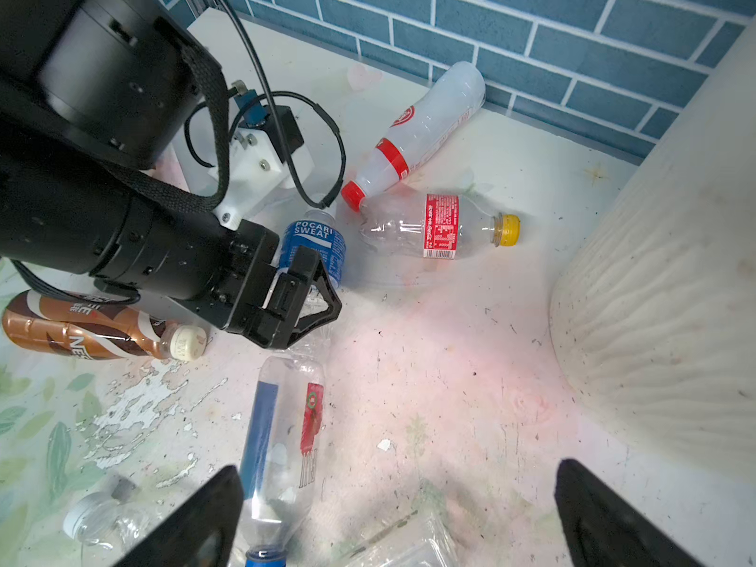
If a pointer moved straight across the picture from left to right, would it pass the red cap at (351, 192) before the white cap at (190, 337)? no
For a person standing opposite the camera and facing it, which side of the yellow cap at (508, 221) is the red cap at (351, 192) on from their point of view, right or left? right
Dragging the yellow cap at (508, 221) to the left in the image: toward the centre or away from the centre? toward the centre
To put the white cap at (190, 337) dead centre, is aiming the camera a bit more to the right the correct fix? no
